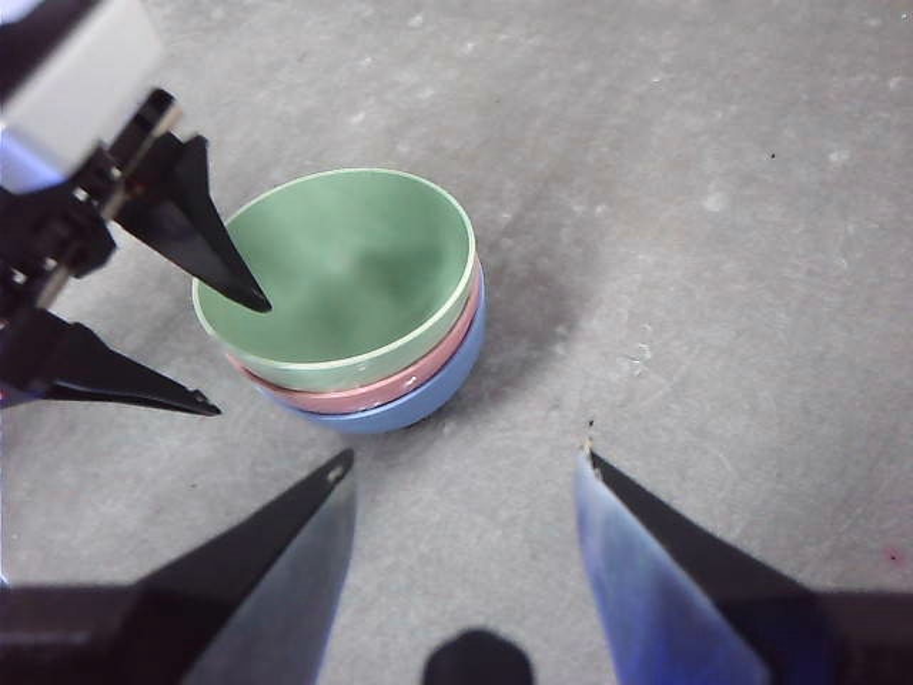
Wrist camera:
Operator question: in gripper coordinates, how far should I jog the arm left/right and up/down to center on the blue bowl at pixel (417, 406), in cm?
Left: 2.7 centimeters; down: 8.6 centimeters.

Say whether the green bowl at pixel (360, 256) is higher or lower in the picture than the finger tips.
Higher.

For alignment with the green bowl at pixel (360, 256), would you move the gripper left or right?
Left.

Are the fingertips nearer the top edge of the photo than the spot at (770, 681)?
Yes.

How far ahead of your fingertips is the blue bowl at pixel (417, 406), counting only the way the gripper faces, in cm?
19.6 centimeters.

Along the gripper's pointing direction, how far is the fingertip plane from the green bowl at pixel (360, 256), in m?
0.288 meters.

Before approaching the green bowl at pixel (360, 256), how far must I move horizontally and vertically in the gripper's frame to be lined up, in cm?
Left: 6.8 centimeters; down: 2.6 centimeters.

